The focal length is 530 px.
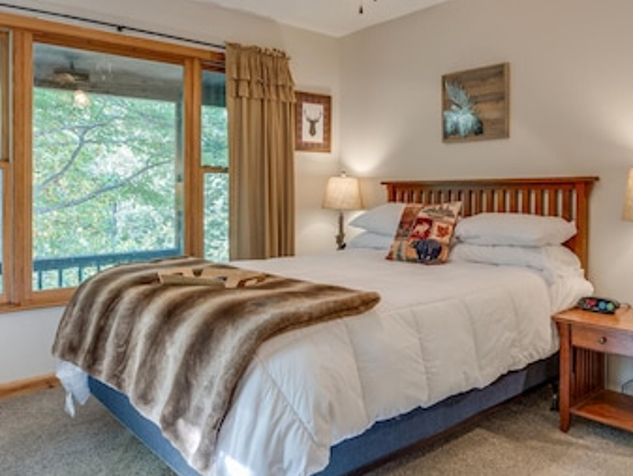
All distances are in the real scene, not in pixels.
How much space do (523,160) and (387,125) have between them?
136 centimetres

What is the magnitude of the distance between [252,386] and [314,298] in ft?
1.39

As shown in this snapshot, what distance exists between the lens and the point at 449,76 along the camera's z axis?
384cm

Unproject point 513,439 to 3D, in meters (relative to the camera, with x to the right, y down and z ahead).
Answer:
(0.99, 0.98, 2.63)

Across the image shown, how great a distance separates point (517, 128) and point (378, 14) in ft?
5.22

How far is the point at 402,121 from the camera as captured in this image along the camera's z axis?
4311 mm

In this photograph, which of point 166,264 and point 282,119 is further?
point 282,119

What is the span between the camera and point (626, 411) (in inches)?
102

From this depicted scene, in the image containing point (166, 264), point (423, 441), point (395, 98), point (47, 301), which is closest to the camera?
point (423, 441)

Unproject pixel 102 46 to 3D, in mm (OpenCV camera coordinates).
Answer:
(-1451, -1335, 3740)

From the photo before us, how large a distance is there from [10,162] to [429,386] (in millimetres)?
2893

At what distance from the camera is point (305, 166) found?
475cm

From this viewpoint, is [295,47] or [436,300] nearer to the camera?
[436,300]

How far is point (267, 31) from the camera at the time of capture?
173 inches

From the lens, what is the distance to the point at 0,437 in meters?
2.97

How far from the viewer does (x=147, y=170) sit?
402 cm

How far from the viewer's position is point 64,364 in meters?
2.90

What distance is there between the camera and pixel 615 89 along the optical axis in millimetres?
2882

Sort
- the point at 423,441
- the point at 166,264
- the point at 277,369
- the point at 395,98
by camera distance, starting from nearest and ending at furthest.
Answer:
the point at 277,369 → the point at 423,441 → the point at 166,264 → the point at 395,98

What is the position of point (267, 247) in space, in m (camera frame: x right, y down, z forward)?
(-0.36, 0.06, 4.31)

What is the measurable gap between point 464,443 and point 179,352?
1482mm

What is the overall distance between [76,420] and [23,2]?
8.20 ft

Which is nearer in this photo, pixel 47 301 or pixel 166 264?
pixel 166 264
